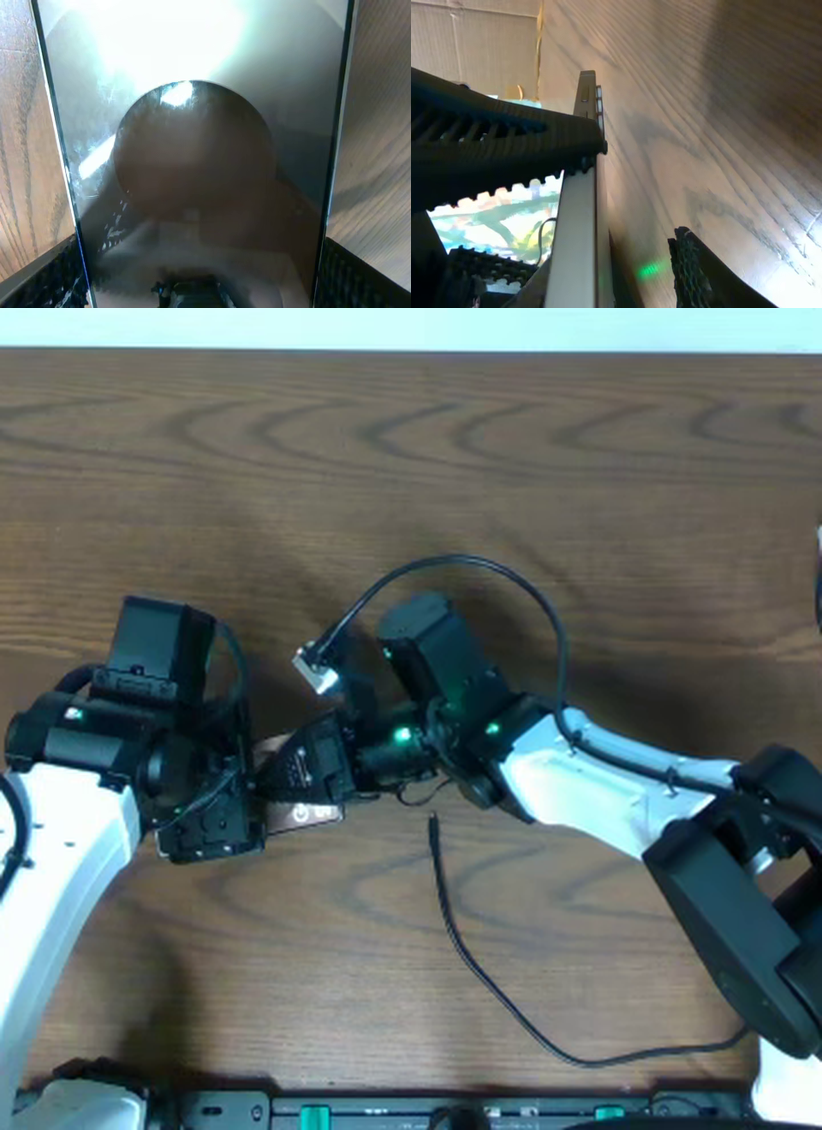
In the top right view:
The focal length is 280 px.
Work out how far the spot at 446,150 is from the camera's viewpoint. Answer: ~58 millimeters
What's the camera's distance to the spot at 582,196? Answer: ~65 millimeters
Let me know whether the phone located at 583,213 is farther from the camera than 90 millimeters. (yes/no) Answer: no
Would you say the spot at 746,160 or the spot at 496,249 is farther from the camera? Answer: the spot at 496,249
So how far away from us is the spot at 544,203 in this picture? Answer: ~1102 millimeters
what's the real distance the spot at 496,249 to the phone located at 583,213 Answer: ~1270 millimeters
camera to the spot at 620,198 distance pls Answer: ~324 millimeters
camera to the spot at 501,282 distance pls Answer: ~127 millimeters
